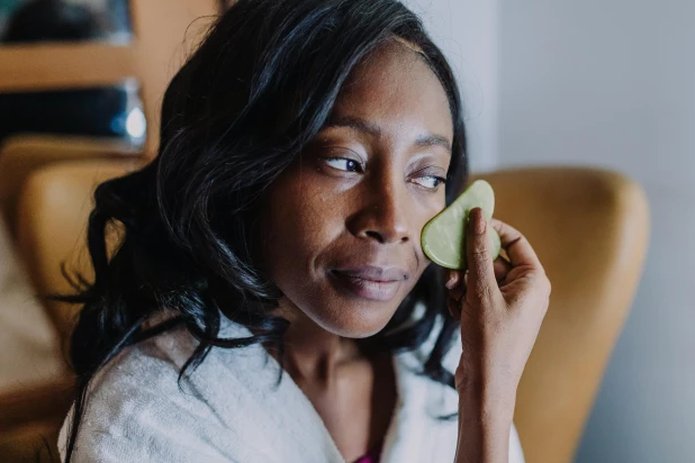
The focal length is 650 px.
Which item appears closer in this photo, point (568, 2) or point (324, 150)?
point (324, 150)

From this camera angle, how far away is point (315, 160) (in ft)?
1.74

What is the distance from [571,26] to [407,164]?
1.87ft

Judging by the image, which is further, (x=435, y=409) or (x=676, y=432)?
(x=676, y=432)

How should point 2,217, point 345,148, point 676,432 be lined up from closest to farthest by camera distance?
point 345,148 < point 676,432 < point 2,217

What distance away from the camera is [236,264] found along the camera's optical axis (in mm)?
572

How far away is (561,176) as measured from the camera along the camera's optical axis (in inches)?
32.9

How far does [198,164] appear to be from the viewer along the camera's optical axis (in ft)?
1.79

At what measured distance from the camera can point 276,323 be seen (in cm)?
64

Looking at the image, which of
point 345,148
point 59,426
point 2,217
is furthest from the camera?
point 2,217

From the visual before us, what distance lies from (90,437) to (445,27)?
0.84 meters

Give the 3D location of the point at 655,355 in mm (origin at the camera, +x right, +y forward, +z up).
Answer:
(433, 899, -175)

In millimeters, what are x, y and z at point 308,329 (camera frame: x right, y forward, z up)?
(-41, 691, -105)

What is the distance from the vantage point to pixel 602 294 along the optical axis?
0.77 m

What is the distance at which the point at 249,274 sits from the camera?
1.89 ft

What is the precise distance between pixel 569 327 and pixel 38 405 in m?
0.64

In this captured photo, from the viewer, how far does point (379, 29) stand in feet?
1.80

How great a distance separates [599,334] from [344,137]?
1.48 ft

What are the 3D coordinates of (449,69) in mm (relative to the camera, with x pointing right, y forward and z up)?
(98, 623, 156)

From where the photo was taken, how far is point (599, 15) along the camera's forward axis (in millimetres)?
908

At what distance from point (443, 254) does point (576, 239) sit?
316mm

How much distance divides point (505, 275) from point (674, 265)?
1.15ft

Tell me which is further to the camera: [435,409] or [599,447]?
[599,447]
